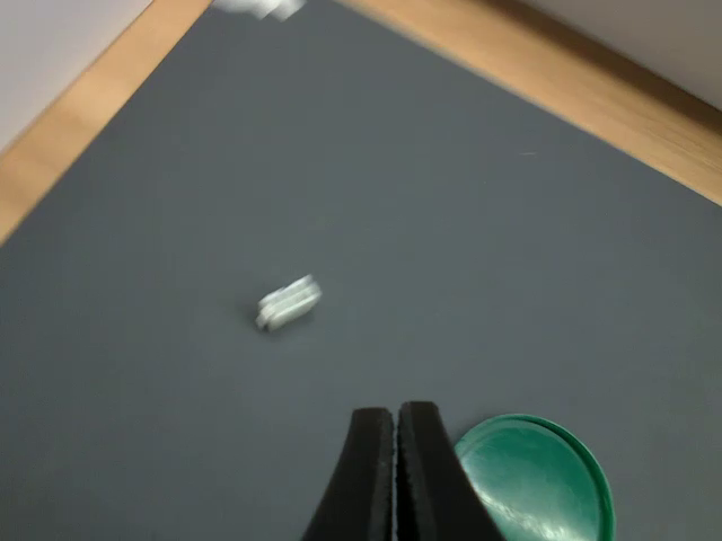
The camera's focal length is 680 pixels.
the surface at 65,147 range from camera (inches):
14.4
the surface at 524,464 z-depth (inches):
13.2
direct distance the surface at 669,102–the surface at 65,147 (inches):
14.1
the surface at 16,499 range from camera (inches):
11.8
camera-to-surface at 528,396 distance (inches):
13.8
